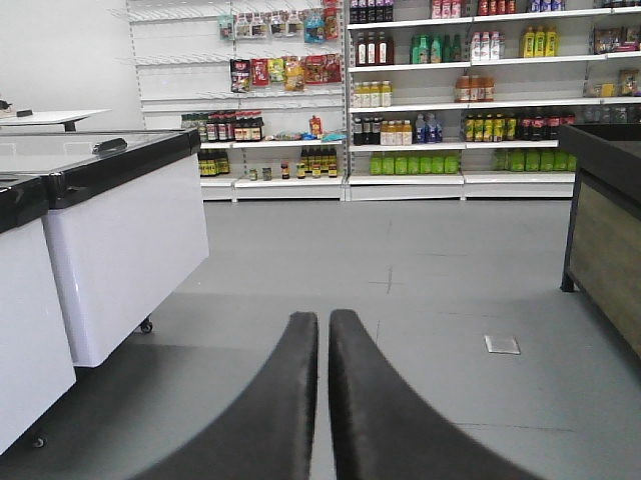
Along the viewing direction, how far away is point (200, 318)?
7.1 ft
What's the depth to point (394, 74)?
12.8 ft
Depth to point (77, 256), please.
3.9 ft
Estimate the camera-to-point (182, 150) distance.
5.7 ft
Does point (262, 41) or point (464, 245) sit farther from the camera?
Point (262, 41)
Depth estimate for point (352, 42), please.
12.6 ft
